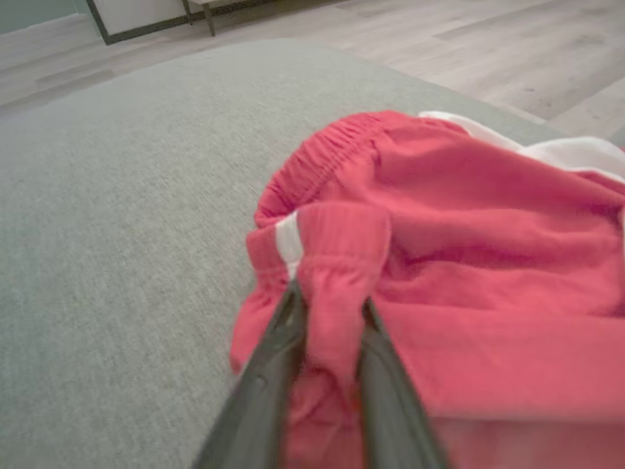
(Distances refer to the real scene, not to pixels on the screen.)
How far is point (515, 83) away from point (319, 101)?

Roughly 1.134 meters.

Which of these is closer to the viewer: point (319, 101) or point (150, 197)?

Going with point (150, 197).

Tell me how far into the scene point (58, 290) sits, measured from the camera.

Point (58, 290) sits about 0.149 meters away.

How much is the distance from point (58, 290) to point (419, 58)?

Looks like 1.440 meters.

Which one is less deep in the scene, point (419, 58) or point (296, 144)?

point (296, 144)

Need depth of point (515, 83) from the camera.

1.080 meters or so.

